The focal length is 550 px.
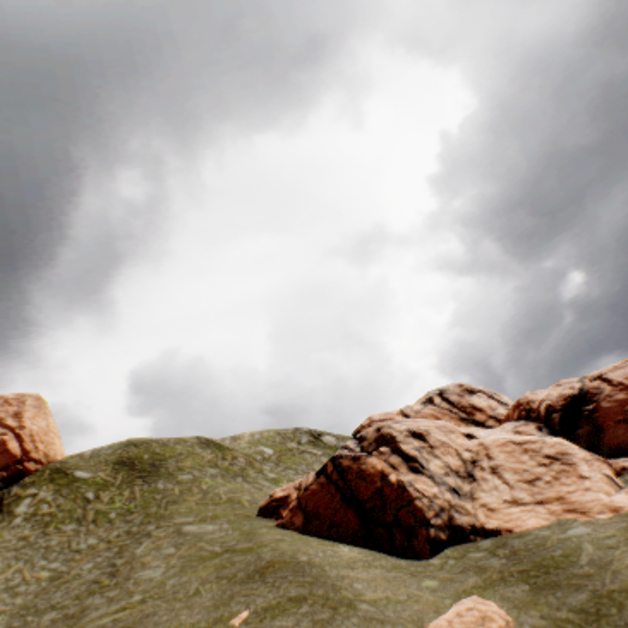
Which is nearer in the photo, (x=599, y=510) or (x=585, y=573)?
(x=585, y=573)

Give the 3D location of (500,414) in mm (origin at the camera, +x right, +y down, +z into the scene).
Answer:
(17098, 9623, 48515)

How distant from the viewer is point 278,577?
19505mm

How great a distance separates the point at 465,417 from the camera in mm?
48542

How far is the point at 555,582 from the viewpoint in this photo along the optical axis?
15990 mm

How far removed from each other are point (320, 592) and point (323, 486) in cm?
943

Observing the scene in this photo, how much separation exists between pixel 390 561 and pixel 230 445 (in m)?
29.7

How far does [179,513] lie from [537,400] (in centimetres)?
2178

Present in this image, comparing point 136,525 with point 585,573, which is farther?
point 136,525

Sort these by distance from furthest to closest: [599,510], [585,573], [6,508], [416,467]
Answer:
[6,508], [416,467], [599,510], [585,573]

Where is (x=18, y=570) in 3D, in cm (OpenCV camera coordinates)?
(-1516, 1351, 2809)

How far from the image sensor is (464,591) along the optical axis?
1732 cm

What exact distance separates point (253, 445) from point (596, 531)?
3330 cm

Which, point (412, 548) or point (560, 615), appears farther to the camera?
point (412, 548)

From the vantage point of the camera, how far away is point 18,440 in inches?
1777

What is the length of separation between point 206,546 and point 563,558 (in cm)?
1604

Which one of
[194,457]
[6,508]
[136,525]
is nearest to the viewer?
[136,525]

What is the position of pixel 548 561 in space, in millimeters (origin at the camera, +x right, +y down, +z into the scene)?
(7915, 8497, 17381)

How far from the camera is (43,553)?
29819mm

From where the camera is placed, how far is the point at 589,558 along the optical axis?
655 inches

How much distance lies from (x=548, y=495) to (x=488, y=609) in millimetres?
8672

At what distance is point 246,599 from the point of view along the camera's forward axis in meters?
18.5

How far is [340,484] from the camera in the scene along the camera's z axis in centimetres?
2654
